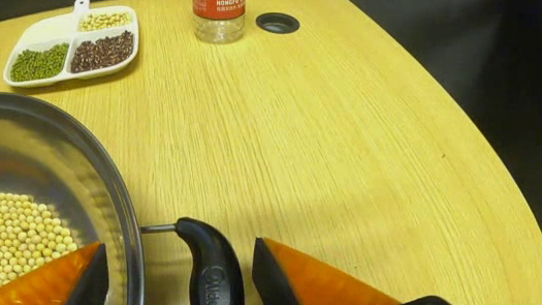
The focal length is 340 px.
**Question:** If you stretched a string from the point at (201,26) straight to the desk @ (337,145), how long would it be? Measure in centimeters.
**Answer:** 21

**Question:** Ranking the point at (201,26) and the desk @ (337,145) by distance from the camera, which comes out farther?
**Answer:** point at (201,26)

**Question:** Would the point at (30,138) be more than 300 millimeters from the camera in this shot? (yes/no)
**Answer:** no

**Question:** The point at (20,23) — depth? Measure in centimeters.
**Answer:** 36

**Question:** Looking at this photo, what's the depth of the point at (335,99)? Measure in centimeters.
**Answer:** 30

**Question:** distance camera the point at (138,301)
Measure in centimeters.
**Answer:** 10

